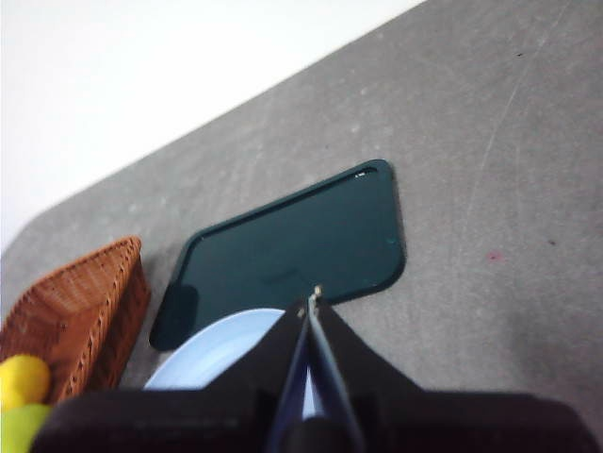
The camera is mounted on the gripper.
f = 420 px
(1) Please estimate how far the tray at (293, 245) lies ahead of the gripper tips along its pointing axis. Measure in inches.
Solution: 10.7 in
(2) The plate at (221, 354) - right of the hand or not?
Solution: No
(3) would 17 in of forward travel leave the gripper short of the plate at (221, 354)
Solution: No
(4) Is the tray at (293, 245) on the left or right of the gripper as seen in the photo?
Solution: Left
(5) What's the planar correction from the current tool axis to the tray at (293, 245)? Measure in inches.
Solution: 0.6 in left, then 3.7 in down
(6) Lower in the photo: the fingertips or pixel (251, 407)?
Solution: Pixel (251, 407)
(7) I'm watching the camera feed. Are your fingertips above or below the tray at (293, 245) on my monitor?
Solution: Below
